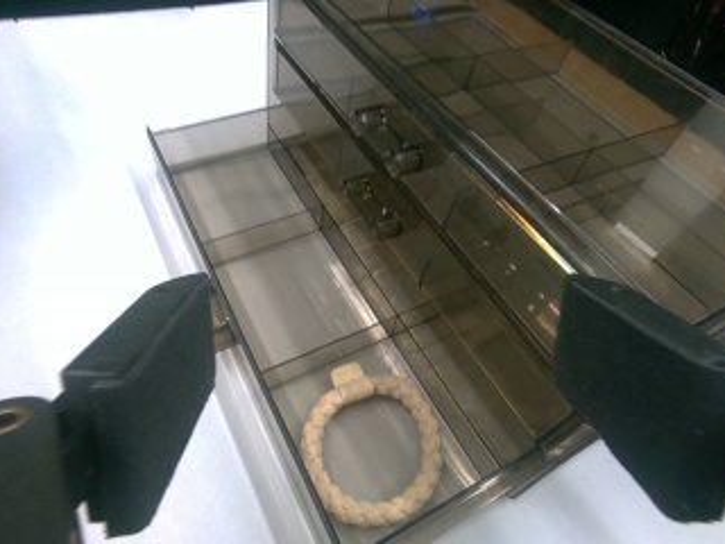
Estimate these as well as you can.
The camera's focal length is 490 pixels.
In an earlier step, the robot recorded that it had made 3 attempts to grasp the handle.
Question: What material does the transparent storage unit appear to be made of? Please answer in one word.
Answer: Plastic

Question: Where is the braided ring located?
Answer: In the open drawer

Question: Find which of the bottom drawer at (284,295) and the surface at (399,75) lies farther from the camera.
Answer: bottom drawer at (284,295)

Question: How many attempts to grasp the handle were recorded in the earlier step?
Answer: 3 attempts

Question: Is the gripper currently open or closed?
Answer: The gripper is open.

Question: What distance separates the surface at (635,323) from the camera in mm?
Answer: 78

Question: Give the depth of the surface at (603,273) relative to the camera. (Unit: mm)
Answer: 116

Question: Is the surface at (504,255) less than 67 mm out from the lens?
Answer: no

